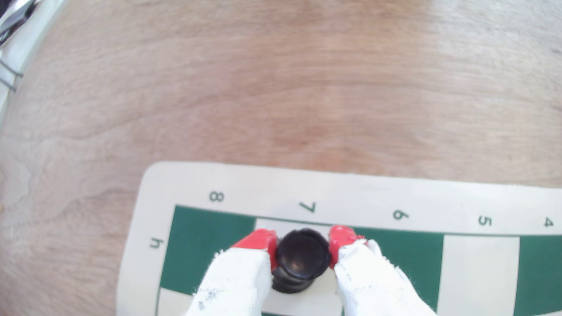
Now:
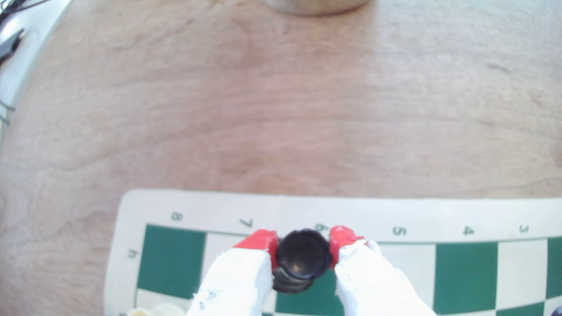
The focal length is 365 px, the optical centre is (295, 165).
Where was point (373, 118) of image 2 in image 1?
[451, 90]
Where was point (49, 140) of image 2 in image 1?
[58, 105]
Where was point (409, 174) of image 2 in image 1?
[491, 156]
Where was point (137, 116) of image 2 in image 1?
[167, 75]
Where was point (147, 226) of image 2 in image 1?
[177, 208]
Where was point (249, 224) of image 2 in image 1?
[311, 208]
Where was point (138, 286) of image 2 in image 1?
[161, 284]
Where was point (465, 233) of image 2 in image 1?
[546, 225]
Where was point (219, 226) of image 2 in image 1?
[272, 210]
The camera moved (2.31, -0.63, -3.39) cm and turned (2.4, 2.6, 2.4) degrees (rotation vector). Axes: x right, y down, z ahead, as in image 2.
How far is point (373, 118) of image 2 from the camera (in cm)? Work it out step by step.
In image 1: (451, 90)
Lens distortion: too large to triangulate
Depth ≈ 19.3 cm
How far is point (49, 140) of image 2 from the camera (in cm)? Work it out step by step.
In image 1: (58, 105)
Lens distortion: too large to triangulate
Depth ≈ 21.6 cm
